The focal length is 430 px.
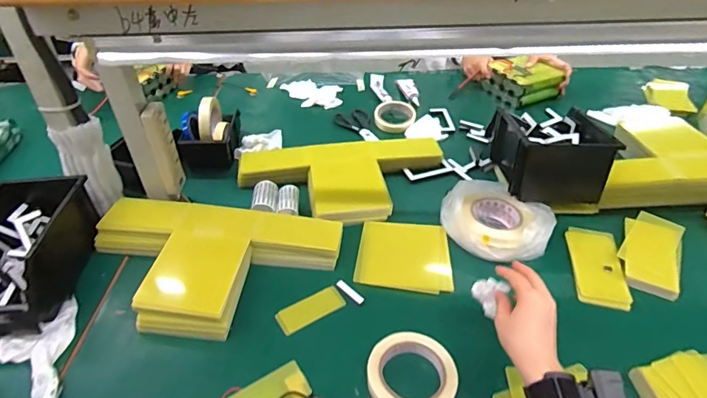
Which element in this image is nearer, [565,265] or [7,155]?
[565,265]

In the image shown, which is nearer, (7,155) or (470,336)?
(470,336)

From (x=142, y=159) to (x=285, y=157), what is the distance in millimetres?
282

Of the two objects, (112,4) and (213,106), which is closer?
(112,4)

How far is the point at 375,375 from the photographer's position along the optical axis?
1.866 ft

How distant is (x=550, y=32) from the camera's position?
556mm

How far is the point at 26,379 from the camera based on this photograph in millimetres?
535

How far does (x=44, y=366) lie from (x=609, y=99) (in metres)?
1.31

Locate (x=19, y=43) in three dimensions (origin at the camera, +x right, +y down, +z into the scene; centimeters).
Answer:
(-48.9, -22.8, 58.6)

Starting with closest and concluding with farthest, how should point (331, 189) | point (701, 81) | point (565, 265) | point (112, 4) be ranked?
1. point (112, 4)
2. point (565, 265)
3. point (331, 189)
4. point (701, 81)

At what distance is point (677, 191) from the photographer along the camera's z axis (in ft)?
2.65

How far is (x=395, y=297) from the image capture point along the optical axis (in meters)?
0.67

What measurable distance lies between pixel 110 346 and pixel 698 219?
0.98 m

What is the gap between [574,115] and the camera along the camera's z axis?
0.87 metres

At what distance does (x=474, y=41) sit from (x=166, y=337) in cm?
59.9

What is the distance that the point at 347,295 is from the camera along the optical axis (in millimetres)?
674

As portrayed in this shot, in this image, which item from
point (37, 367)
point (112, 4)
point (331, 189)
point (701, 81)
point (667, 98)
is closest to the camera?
point (112, 4)

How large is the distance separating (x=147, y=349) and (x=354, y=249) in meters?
0.35

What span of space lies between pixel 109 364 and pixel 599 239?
786 mm

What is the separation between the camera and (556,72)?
1.09m

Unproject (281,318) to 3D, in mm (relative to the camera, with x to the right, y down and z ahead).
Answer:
(-109, 177, 643)

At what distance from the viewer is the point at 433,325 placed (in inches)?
24.94

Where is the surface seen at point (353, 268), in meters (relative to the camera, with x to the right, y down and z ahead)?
(-0.002, 0.114, 0.712)
